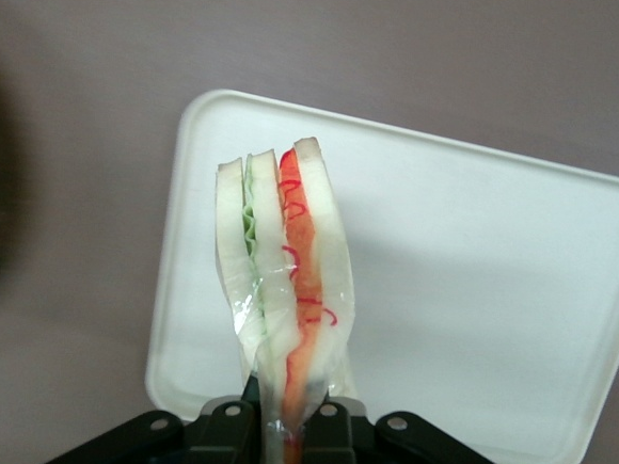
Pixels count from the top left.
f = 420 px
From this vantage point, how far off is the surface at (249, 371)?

0.145 m

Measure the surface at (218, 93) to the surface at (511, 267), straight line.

0.267 m

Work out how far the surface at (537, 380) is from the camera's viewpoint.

0.342 m

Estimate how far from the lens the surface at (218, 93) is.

0.313 m

